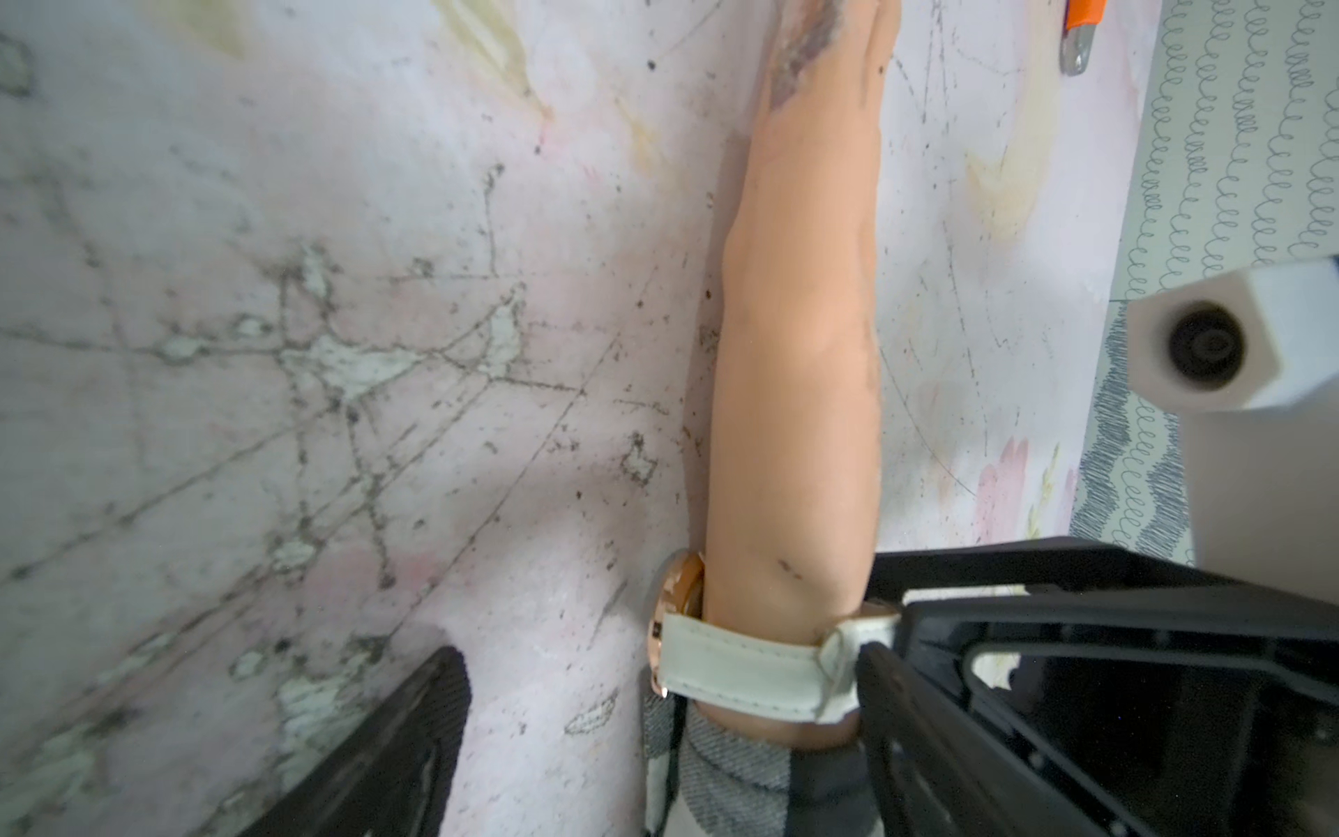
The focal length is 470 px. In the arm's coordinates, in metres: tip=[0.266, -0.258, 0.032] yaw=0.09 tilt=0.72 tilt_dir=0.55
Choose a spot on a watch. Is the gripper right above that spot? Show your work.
Watch: at (778, 681)
Going straight down, the gripper lands at: (609, 625)
Offset right in the image ~ 0.016 m
Offset up in the image ~ 0.001 m
Image right, in the arm's axes = (cos(yaw), sin(yaw)) = (cos(0.09), sin(0.09)) = (0.996, 0.090)
Image up, in the arm's axes = (-sin(yaw), cos(yaw)) = (-0.090, 0.996)
Move = offset right * image right + offset up * image up = 0.016 * (0.996, 0.090) + 0.001 * (-0.090, 0.996) = (0.016, 0.002) m
New position = tip + move = (0.266, -0.258) + (0.016, 0.002) = (0.282, -0.256) m
Length of the move = sqrt(0.016**2 + 0.002**2) = 0.016 m
Lined up (within 0.02 m)? 0.016 < 0.02, so yes
